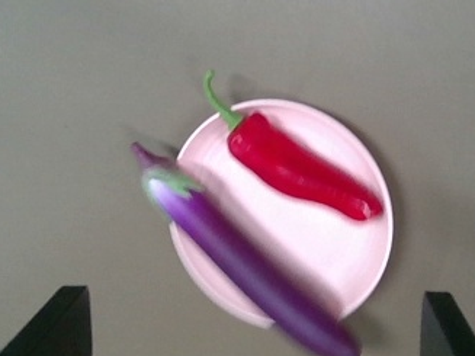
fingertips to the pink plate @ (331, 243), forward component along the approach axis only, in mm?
Looks like 308 millimetres.

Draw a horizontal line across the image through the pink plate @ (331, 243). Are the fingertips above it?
No.

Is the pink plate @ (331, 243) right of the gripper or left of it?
The answer is right.

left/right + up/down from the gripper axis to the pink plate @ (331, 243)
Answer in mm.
It's 43 millimetres right and 77 millimetres down in the gripper's frame.

